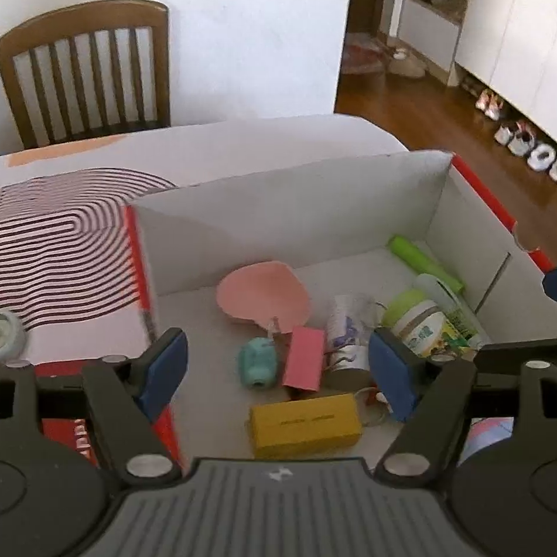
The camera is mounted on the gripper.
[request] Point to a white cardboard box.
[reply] (300, 205)
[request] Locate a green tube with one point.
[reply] (424, 262)
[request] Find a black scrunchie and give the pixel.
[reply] not found
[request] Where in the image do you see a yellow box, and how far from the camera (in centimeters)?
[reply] (305, 424), 26.1 centimetres
